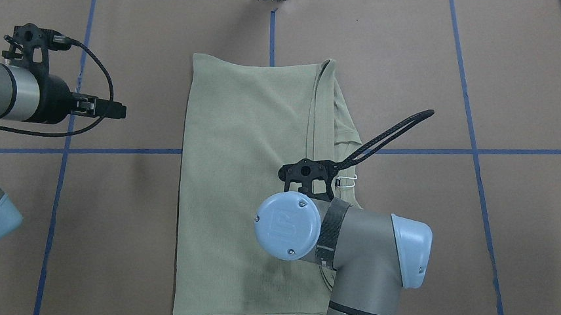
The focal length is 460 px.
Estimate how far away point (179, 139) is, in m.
0.902
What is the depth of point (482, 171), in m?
0.891
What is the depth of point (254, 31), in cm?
100.2
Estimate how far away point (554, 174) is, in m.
0.889
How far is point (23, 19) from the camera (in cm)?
101.3
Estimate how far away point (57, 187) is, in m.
0.865
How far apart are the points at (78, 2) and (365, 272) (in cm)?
93.0
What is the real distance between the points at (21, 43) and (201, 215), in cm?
38.1
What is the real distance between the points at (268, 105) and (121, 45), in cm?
35.0
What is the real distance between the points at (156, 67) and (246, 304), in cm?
54.0
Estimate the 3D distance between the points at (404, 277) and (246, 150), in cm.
48.2
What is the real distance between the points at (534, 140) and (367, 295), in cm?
62.8
